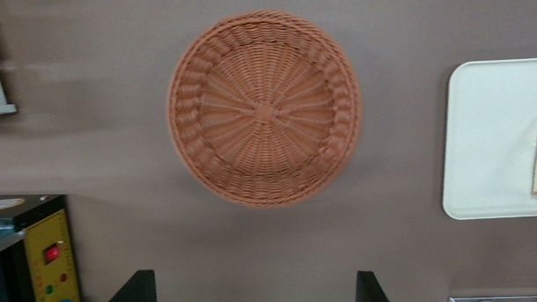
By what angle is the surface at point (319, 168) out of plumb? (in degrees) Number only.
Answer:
38
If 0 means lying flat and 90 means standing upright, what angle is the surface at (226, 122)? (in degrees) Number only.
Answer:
2
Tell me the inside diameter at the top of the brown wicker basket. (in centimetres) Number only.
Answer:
27.3
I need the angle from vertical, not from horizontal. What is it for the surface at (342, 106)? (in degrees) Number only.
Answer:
32
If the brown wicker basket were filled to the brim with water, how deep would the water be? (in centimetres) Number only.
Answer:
4.8
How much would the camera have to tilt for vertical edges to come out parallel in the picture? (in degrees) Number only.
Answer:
79
